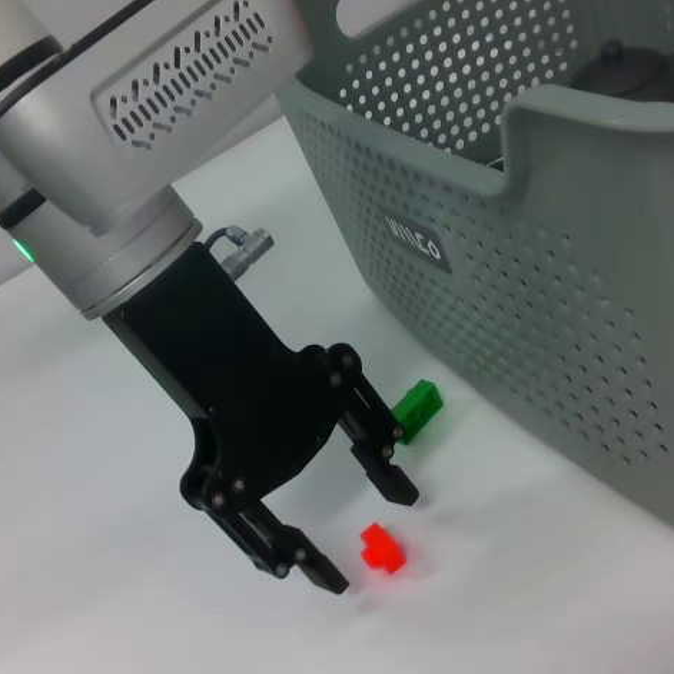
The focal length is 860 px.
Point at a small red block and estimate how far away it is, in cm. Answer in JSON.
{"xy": [382, 550], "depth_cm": 37.0}
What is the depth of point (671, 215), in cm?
21.6
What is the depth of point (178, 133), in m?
0.263
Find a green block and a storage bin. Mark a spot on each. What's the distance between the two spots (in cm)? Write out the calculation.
Green block: at (418, 407), depth ≈ 42.8 cm
Storage bin: at (580, 275), depth ≈ 26.9 cm
Gap across the image ≈ 6.1 cm
Depth gap = 42.8 - 26.9 = 15.9 cm
Distance = √(gap across the image² + depth gap²) = √(6.1² + 15.9²) = 17.0 cm
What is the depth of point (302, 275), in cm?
59.1
